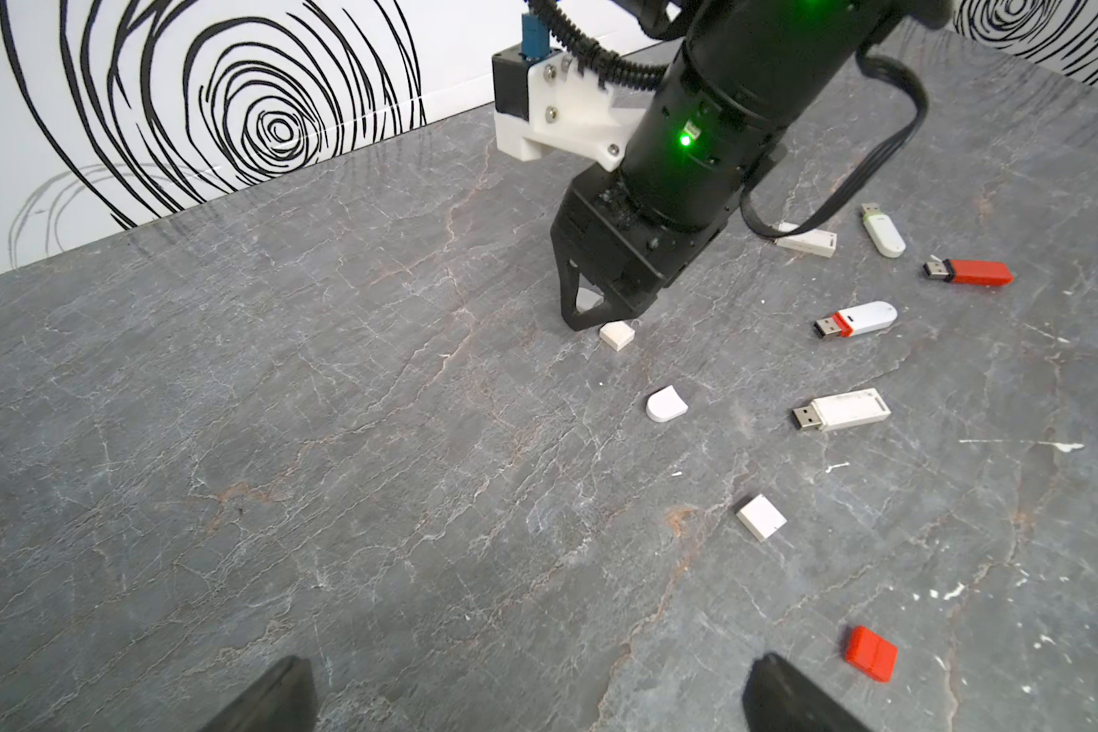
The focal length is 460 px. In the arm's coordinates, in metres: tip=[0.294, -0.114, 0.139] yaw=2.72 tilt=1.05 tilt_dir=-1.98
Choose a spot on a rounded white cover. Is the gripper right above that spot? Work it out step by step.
Rounded white cover: pixel (666, 403)
Where the gripper would land: (535, 710)
Gap right in the picture ≈ 0.082 m
Gap up in the picture ≈ 0.151 m
Picture right, in the arm's axes = (cos(yaw), sin(yaw)) = (cos(2.72), sin(2.72)) = (-0.912, 0.409)
Picture up, in the arm's axes = (-sin(yaw), cos(yaw)) = (-0.409, -0.912)
Move = gap right * picture right + gap up * picture up = 0.082 * (-0.912, 0.409) + 0.151 * (-0.409, -0.912) = (-0.137, -0.104) m
Goal = tip + move = (0.294, -0.114) + (-0.137, -0.104) = (0.157, -0.218) m
Length of the move = sqrt((-0.137)^2 + (-0.104)^2) = 0.172 m
Lined up (within 0.02 m)? 0.172 >= 0.02, so no
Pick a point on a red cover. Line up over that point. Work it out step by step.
Red cover: pixel (872, 652)
Where the gripper would land: (535, 710)
Gap right in the picture ≈ 0.155 m
Gap up in the picture ≈ 0.020 m
Picture right, in the arm's axes = (cos(yaw), sin(yaw)) = (cos(2.72), sin(2.72)) = (-0.912, 0.409)
Picture up, in the arm's axes = (-sin(yaw), cos(yaw)) = (-0.409, -0.912)
Move = gap right * picture right + gap up * picture up = 0.155 * (-0.912, 0.409) + 0.020 * (-0.409, -0.912) = (-0.150, 0.045) m
Goal = tip + move = (0.294, -0.114) + (-0.150, 0.045) = (0.144, -0.069) m
Length of the move = sqrt((-0.150)^2 + 0.045^2) = 0.157 m
Already lined up (within 0.02 m)? 0.157 >= 0.02, so no
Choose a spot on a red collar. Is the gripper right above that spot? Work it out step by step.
Red collar: pixel (859, 320)
Where the gripper would land: (535, 710)
Gap right in the picture ≈ 0.221 m
Gap up in the picture ≈ 0.209 m
Picture right, in the arm's axes = (cos(yaw), sin(yaw)) = (cos(2.72), sin(2.72)) = (-0.912, 0.409)
Picture up, in the arm's axes = (-sin(yaw), cos(yaw)) = (-0.409, -0.912)
Move = gap right * picture right + gap up * picture up = 0.221 * (-0.912, 0.409) + 0.209 * (-0.409, -0.912) = (-0.287, -0.100) m
Goal = tip + move = (0.294, -0.114) + (-0.287, -0.100) = (0.007, -0.214) m
Length of the move = sqrt((-0.287)^2 + (-0.100)^2) = 0.304 m
Lined up (within 0.02 m)? 0.304 >= 0.02, so no
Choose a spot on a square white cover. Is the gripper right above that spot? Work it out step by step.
Square white cover: pixel (761, 517)
Where the gripper would land: (535, 710)
Gap right in the picture ≈ 0.121 m
Gap up in the picture ≈ 0.082 m
Picture right, in the arm's axes = (cos(yaw), sin(yaw)) = (cos(2.72), sin(2.72)) = (-0.912, 0.409)
Picture up, in the arm's axes = (-sin(yaw), cos(yaw)) = (-0.409, -0.912)
Move = gap right * picture right + gap up * picture up = 0.121 * (-0.912, 0.409) + 0.082 * (-0.409, -0.912) = (-0.144, -0.025) m
Goal = tip + move = (0.294, -0.114) + (-0.144, -0.025) = (0.150, -0.139) m
Length of the move = sqrt((-0.144)^2 + (-0.025)^2) = 0.146 m
Lined up (within 0.02 m)? 0.146 >= 0.02, so no
